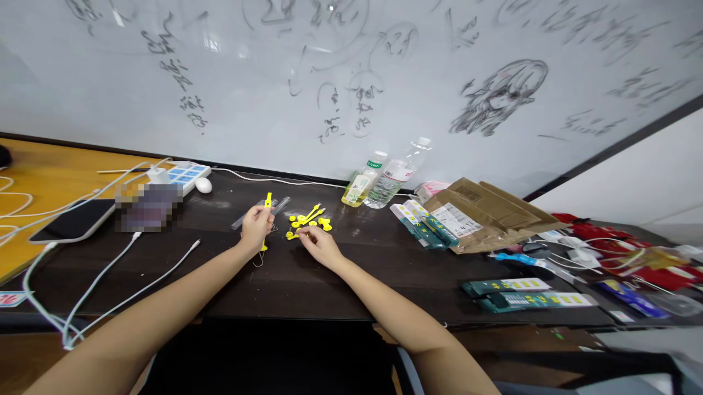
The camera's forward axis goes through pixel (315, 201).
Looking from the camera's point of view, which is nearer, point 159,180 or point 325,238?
point 325,238

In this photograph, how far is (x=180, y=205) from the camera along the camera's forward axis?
46.6 cm

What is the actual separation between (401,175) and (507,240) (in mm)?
349

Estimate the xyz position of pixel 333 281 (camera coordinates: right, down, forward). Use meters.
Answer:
(0.038, 0.225, 0.380)

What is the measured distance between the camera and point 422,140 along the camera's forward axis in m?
0.465

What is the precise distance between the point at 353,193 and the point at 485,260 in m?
0.469

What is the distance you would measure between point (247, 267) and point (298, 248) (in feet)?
0.402

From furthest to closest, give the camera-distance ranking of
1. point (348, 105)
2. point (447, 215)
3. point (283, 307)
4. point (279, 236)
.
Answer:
point (447, 215) → point (348, 105) → point (279, 236) → point (283, 307)

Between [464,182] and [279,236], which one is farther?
[464,182]

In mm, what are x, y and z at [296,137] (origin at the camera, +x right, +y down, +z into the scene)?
(-63, -274, 581)

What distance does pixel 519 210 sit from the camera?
0.423 meters

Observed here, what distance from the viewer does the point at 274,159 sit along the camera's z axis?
0.644 metres

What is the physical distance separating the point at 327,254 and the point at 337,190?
39.1 cm

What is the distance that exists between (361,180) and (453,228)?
13.50 inches

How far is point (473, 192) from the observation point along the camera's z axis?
0.505 m

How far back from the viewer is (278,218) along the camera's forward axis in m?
0.508

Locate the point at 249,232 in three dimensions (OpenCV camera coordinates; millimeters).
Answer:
(-128, 79, 347)

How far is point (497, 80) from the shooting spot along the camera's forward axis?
455 mm

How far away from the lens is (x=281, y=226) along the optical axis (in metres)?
0.480

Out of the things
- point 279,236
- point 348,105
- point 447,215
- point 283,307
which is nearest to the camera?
point 283,307

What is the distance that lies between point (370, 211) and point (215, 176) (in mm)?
578

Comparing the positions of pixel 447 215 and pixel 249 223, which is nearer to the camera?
pixel 249 223

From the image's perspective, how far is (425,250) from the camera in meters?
0.511
